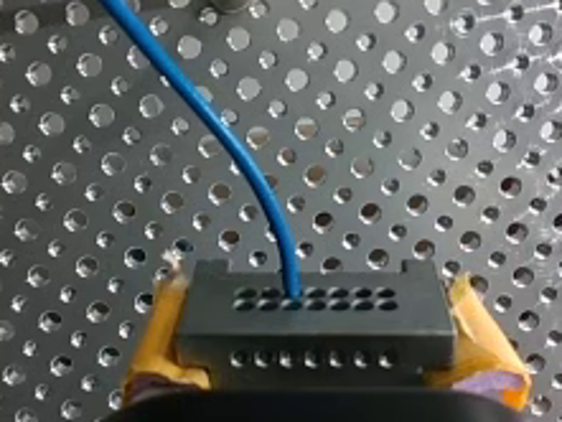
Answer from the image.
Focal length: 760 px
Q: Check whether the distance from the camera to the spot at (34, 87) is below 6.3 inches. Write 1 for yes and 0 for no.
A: 0
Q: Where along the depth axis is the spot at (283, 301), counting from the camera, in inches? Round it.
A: 5 inches
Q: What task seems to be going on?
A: A blue cable seems to be getting plugged into a dark block with rows of holes.
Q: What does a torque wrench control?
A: How tightly a fastener is turned
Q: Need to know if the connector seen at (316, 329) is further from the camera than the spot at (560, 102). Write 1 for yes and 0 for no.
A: 0
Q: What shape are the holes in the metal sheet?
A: Round
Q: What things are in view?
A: A blue cable, a dark block with rows of holes, yellow-orange wrapped pieces on either side, a perforated metal sheet and a black part at the bottom edge.
